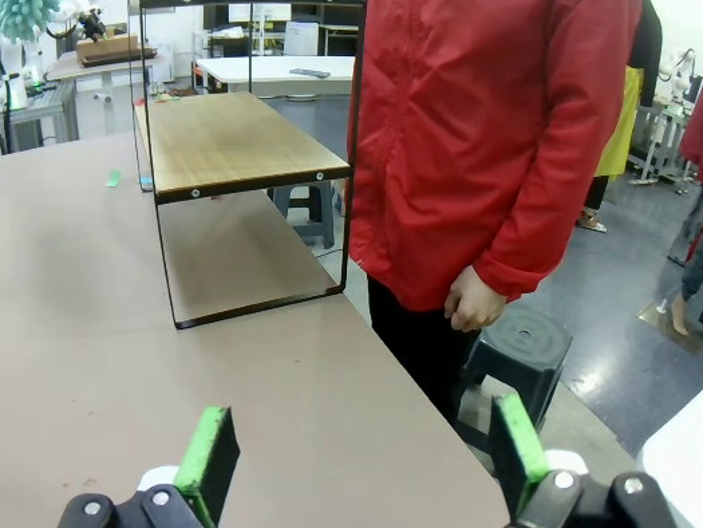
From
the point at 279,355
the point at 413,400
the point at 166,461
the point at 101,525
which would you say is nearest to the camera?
the point at 101,525

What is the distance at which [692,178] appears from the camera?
3.599 metres

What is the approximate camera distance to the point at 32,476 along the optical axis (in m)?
0.316

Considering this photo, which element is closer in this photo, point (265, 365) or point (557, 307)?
point (265, 365)

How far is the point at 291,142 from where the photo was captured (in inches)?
21.83

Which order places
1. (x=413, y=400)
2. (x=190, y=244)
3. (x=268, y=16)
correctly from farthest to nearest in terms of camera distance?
1. (x=268, y=16)
2. (x=190, y=244)
3. (x=413, y=400)

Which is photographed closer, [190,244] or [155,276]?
[155,276]

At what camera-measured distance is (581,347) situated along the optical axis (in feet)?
5.580

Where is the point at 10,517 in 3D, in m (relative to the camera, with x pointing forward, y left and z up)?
(0.277, 0.273, -0.202)

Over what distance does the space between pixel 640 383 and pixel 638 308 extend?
1.810 feet

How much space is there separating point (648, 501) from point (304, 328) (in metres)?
0.459

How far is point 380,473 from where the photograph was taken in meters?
0.371

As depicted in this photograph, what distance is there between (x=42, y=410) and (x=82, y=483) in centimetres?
10.1

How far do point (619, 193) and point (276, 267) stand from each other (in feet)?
11.176

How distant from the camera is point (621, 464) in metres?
1.222

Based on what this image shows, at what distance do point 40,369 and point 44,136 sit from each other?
9.440 ft

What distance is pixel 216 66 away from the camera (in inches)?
78.67

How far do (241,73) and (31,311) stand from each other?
63.13 inches

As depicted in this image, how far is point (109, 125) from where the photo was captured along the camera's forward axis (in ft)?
7.242

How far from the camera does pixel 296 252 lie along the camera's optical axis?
0.664 m

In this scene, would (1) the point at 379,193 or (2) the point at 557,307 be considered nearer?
(1) the point at 379,193

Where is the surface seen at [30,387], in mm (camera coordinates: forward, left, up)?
(397, 323, -123)

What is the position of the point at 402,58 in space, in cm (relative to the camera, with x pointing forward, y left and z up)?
(64.3, -7.3, 29.3)
